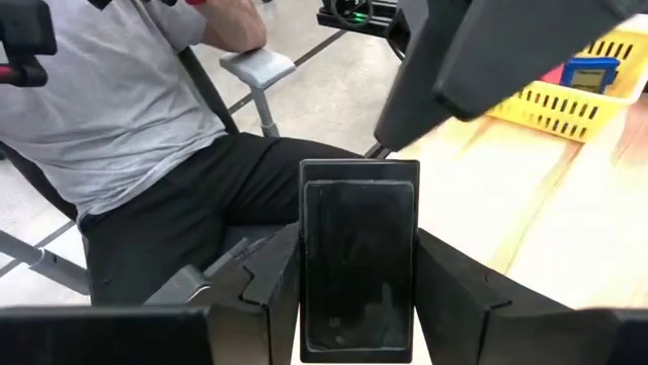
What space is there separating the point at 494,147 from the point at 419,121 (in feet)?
0.778

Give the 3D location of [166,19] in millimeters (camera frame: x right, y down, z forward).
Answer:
(-316, -328, 653)

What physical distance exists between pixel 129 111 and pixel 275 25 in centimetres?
216.0

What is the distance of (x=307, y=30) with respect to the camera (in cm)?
236.1

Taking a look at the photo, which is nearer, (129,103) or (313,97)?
(129,103)

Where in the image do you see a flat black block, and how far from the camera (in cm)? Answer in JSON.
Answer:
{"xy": [358, 266], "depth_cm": 9.1}

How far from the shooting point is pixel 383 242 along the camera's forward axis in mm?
90

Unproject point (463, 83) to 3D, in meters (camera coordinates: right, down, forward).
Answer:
(0.030, -0.022, 0.071)

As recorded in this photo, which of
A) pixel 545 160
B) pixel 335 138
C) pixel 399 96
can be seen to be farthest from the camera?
pixel 335 138

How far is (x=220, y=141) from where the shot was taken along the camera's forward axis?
2.416 ft

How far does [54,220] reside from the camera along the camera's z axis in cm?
164.3

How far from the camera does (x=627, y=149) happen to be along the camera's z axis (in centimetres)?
28.1

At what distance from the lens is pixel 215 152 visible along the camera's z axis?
0.705 m

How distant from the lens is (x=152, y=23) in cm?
65.3

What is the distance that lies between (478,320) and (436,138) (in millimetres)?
296

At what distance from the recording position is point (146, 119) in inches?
25.64

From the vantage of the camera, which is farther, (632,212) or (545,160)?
(545,160)

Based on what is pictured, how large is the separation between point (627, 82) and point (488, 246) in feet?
0.620
